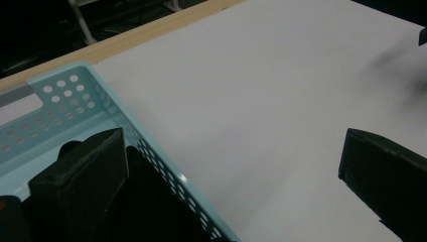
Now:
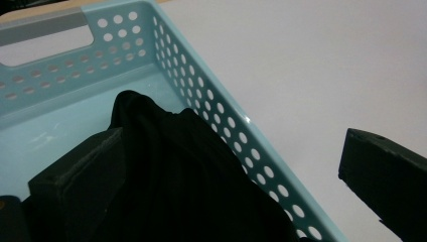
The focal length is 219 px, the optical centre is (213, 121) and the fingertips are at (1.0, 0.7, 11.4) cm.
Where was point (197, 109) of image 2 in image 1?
[137, 146]
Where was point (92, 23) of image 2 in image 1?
[38, 91]
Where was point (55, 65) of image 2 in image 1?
[12, 129]
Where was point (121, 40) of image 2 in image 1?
[68, 99]
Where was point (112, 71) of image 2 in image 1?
[66, 125]
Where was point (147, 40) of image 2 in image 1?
[92, 94]
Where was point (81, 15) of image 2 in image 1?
[26, 87]
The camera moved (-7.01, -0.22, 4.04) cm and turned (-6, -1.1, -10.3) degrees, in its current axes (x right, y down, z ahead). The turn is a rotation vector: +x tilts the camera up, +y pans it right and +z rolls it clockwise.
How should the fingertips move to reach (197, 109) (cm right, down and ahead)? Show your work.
In image 1: (137, 146)
Lens distortion: small
With the camera's turn undone = (137, 146) rotated by (6, 1.1, 10.3) degrees = (141, 110)
Shift in x = 141 - 197 = -56 px
Pixels from centre = 141 - 213 = -72 px
Depth = (focal length × move right - pixels from centre × move ahead) / shift = (219 × (-7.01) - (-72) × 4.04) / (-56) = (-1535.19 - (-290.88)) / (-56) = -1244.31 / (-56) = 22.2 cm
Right of the camera = (x - centre x) × depth / focal length = (197 - 213) × 22.2 / 219 = -1.6 cm
Down from the camera = (y - centre y) × depth / focal length = (109 - 121) × 22.2 / 219 = -1.2 cm
From the fingertips = (right, down, depth) - fingertips = (-1.6, -1.2, 22.2) - (1.0, 0.7, 11.4) = (-2.6, -1.9, 10.8) cm
Between the fingers? no
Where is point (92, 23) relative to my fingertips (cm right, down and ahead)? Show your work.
In image 1: (38, 91)
Lens distortion: small
With the camera's turn undone = (38, 91) rotated by (6, 1.1, 10.3) degrees = (50, 37)
Shift in x = 50 - 92 = -42 px
Pixels from centre = 50 - 213 = -163 px
Depth = (focal length × move right - pixels from centre × move ahead) / shift = (219 × (-7.01) - (-163) × 4.04) / (-42) = (-1535.19 - (-658.52)) / (-42) = -876.67 / (-42) = 20.9 cm
Right of the camera ≈ -11.7 cm
Down from the camera ≈ -9.4 cm
From the fingertips = (right, down, depth) - fingertips = (-11.7, -9.4, 20.9) - (1.0, 0.7, 11.4) = (-12.7, -10.1, 9.5) cm
Between the fingers? no
